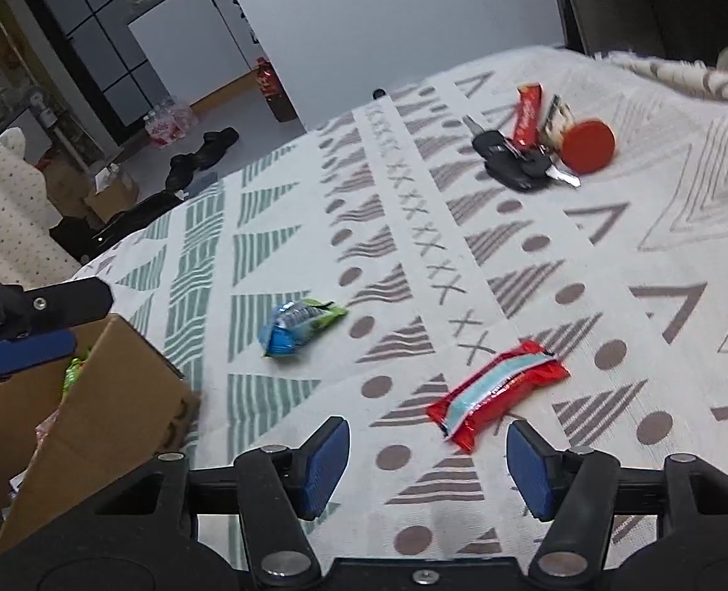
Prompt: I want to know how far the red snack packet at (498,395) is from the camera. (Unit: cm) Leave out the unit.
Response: 21.8

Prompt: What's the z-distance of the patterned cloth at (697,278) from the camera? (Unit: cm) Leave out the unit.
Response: 21.3

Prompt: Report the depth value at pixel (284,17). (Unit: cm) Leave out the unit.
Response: 120.8

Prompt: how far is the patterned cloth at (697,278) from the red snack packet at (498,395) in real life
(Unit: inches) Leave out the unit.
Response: 5.2

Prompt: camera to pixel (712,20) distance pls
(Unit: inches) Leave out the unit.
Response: 13.2

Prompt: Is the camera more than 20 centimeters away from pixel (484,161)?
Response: Yes.

